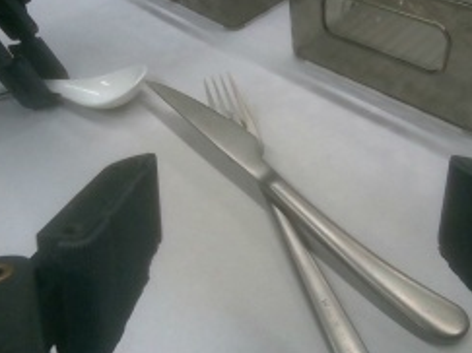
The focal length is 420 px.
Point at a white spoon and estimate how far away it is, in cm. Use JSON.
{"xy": [103, 92], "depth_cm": 29.4}
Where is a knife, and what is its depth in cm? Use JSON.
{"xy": [430, 311], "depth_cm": 17.7}
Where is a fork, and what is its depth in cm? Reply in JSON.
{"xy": [226, 101], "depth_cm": 29.2}
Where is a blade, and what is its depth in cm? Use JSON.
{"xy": [232, 138], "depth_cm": 24.6}
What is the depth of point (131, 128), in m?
0.282
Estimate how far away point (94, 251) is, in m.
0.065
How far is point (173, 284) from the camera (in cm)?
20.2
